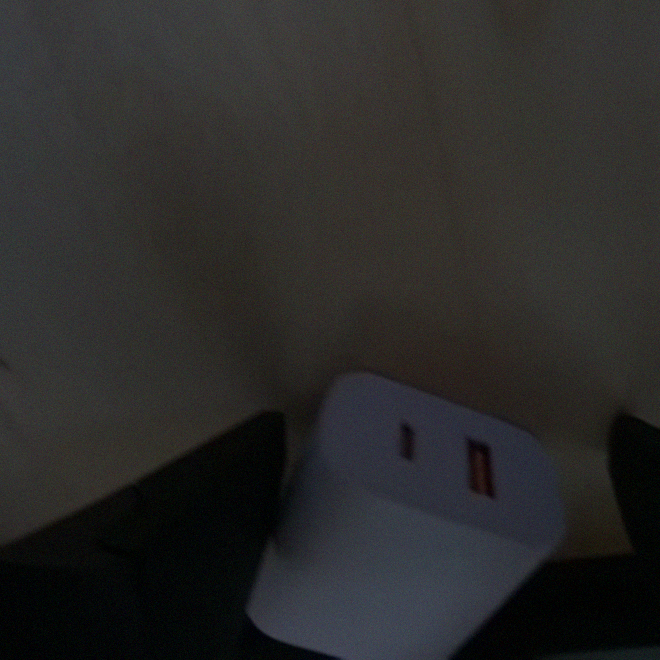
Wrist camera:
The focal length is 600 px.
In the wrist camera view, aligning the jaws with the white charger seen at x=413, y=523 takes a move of 7 millimeters to the left and 0 millimeters down.
